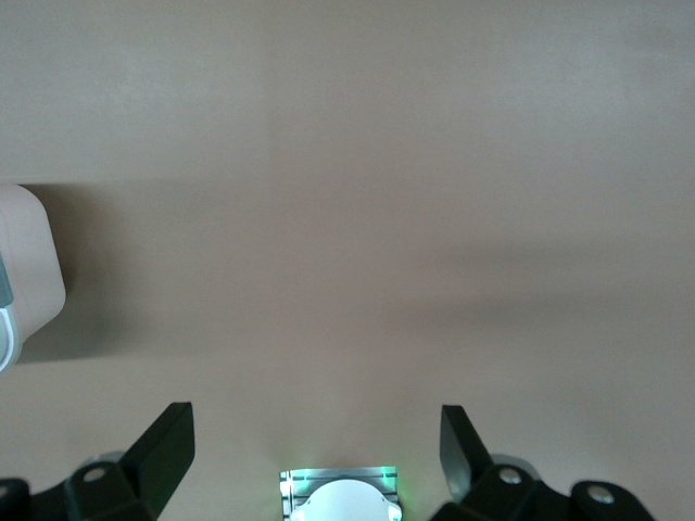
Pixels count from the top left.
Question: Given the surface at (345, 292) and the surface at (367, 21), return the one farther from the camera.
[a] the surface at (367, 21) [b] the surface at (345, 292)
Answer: [b] the surface at (345, 292)

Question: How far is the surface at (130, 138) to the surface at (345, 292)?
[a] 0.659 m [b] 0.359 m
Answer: [b] 0.359 m

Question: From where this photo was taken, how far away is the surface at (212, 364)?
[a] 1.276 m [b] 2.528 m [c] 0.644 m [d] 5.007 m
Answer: [c] 0.644 m

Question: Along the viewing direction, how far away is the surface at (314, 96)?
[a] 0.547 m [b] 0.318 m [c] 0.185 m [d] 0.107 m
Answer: [a] 0.547 m

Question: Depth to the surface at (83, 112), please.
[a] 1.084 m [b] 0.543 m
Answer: [b] 0.543 m

